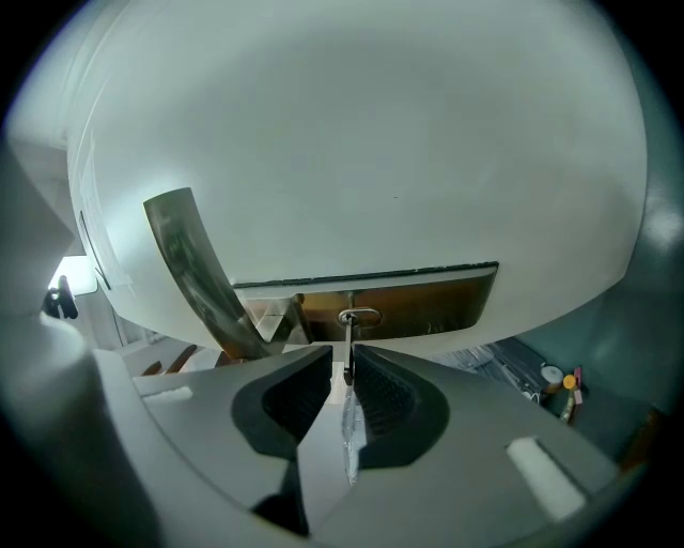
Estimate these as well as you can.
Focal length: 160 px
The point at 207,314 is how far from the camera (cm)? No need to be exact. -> 8
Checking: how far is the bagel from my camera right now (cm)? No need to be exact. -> not visible
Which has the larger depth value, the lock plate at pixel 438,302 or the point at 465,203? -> lock plate at pixel 438,302
